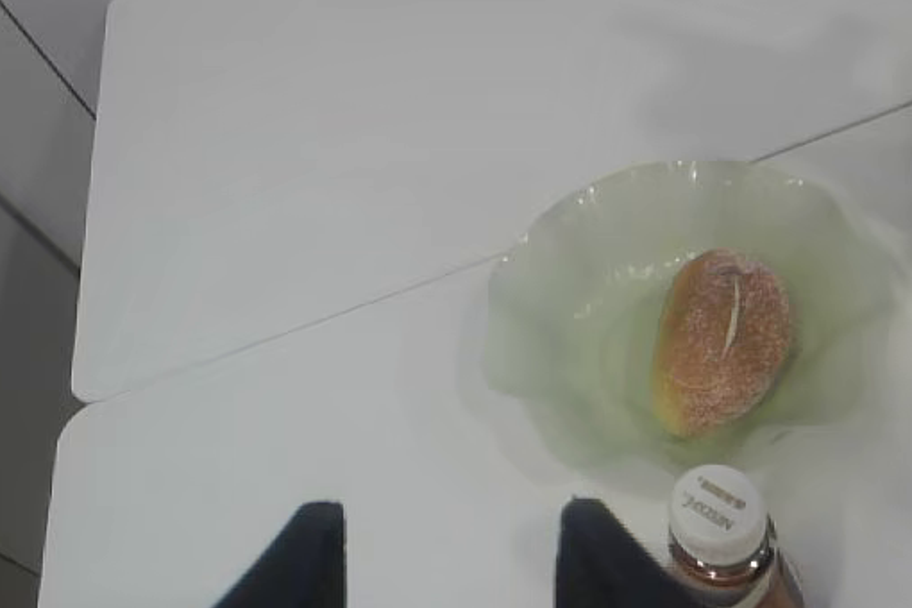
Can you estimate how long the bread is? -> About 10.0 cm
Which of the white cap or the bread is the shorter distance from the camera? -> The white cap
Can you estimate how far the white cap seen at 719,517 is from the bread seen at 723,351? -> About 17.4 cm
Give your best guess for how wide the bread is. -> About 6.6 cm
